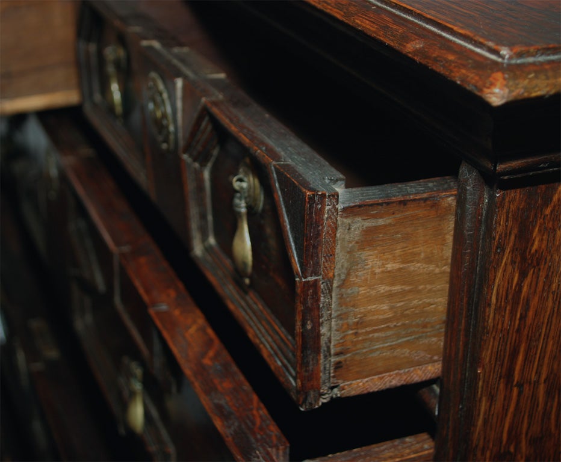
**Question:** Is the round brass escutcheon located at <160, 112> in front of point <77, 85>, as seen from the camera? Answer yes or no.
**Answer:** Yes

**Question:** Depth estimate for the brass hardware located at <241, 209>, please.
**Answer:** 742 millimeters

**Question:** How far is point <240, 352> from me, looking through this camera?
**Answer:** 952 millimeters

**Question:** Compute the depth of point <353, 337> in camera coordinates.
**Answer:** 697 millimeters

**Question:** How far back from the lens is point <454, 268>?
**Answer:** 687 millimeters

